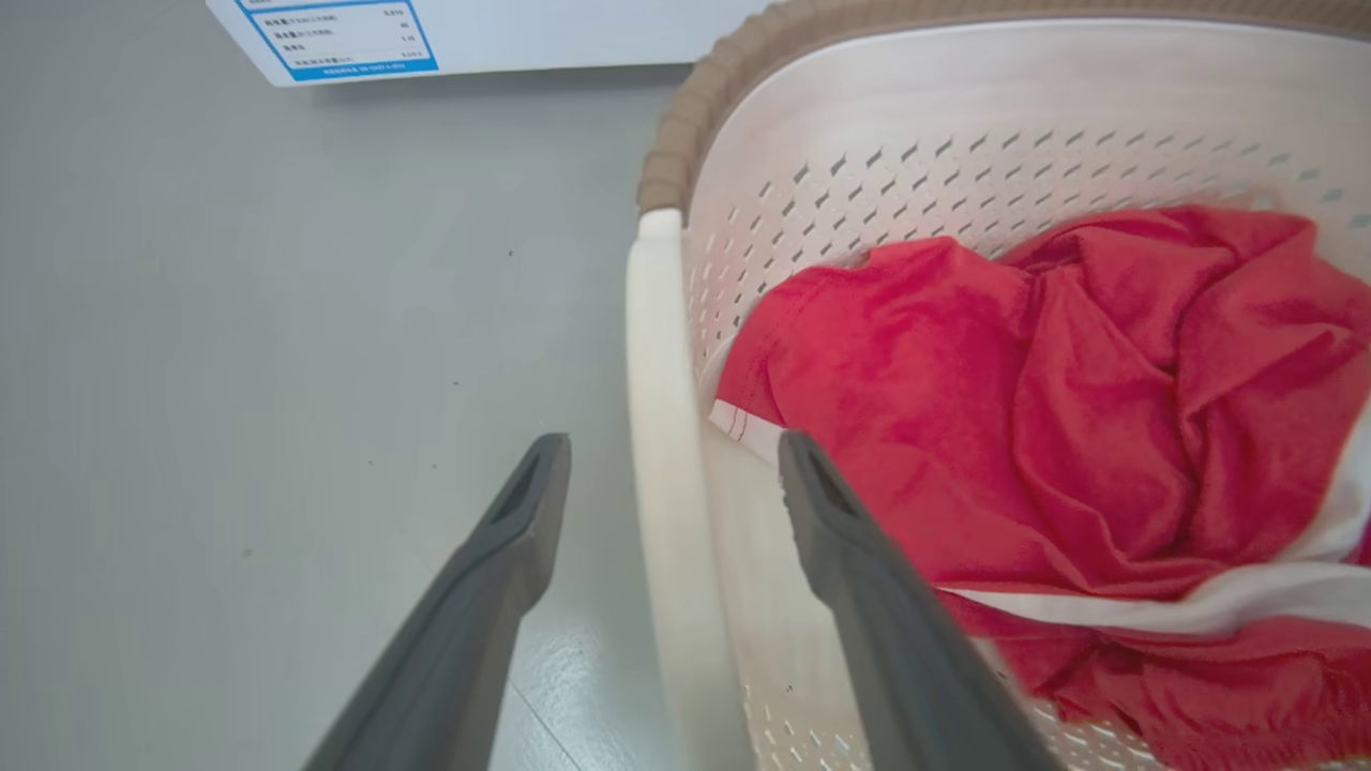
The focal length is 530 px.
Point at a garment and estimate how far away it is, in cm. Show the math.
Pixel: (1078, 405)
Opposite edges: (1041, 236), (1041, 696)
Apparent size = 696 - 236 = 460 px
Actual size ≈ 18.9 cm
Distance = focal length × actual size / apparent size = 530 × 18.9 / 460 = 21.8 cm
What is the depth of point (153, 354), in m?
0.237
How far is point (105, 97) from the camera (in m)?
0.265
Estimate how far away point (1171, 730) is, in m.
0.164
